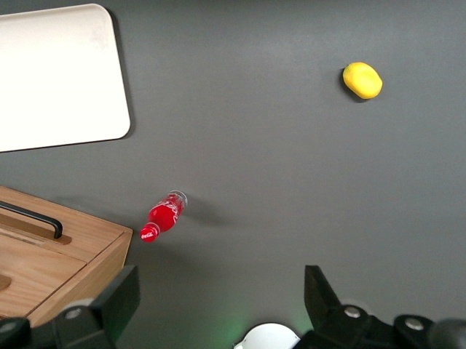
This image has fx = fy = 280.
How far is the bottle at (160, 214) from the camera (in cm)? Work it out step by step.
True size ≈ 5.1 cm
Edge pixels: (153, 207), (172, 225)
Size in the image = sqrt((172 - 153)^2 + (225 - 207)^2) = 26 px
Depth = focal length * true size / size in the image = 280 * 5.1 / 26 = 54.9 cm
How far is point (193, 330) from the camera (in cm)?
70.7
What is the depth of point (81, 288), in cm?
46.0
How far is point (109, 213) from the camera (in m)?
0.65
